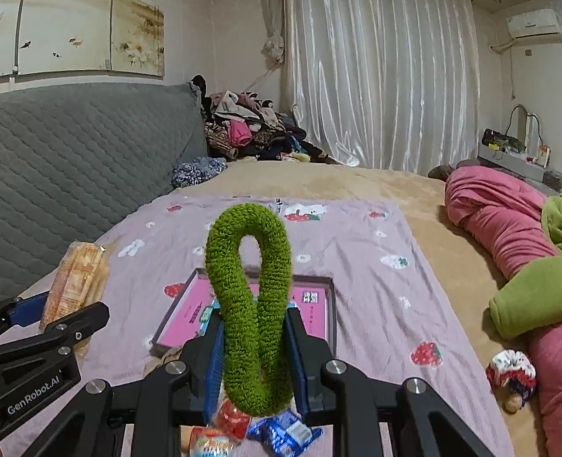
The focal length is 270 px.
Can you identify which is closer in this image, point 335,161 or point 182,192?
point 182,192

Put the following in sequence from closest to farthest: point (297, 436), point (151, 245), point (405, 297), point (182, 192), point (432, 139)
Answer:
point (297, 436) < point (405, 297) < point (151, 245) < point (182, 192) < point (432, 139)

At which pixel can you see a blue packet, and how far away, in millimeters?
(285,438), 247 millimeters

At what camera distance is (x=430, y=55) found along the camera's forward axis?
2.030m

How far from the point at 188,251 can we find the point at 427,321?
0.600 meters

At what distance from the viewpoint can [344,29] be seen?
79.44 inches

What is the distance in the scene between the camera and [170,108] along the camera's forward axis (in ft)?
4.461

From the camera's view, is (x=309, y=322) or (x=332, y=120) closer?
(x=309, y=322)

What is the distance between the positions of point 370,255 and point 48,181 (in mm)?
973

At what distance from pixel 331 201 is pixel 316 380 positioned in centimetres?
98.0

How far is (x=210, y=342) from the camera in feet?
0.270

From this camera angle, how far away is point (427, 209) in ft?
3.281

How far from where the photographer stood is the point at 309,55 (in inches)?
85.50

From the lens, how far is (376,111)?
2338mm

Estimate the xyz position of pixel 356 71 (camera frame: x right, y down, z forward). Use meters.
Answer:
(0.753, -1.505, 2.187)

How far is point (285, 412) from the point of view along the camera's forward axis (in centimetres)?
28.4

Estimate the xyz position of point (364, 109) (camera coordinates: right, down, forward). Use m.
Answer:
(0.825, -1.151, 2.333)

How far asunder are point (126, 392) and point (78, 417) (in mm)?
18
